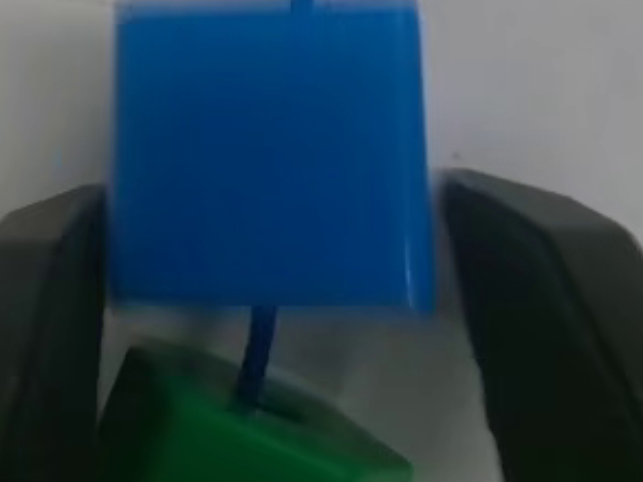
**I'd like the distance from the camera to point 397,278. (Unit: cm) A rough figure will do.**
8 centimeters.

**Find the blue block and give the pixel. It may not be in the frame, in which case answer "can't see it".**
265,148

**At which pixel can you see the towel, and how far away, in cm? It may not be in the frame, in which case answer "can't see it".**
can't see it

